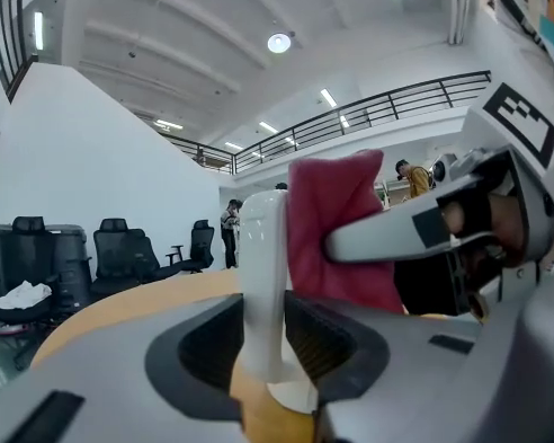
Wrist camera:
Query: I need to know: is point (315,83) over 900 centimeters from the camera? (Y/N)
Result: N
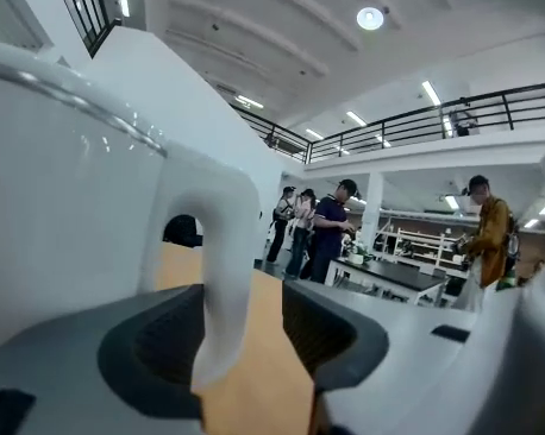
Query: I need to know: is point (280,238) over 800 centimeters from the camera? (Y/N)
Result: N
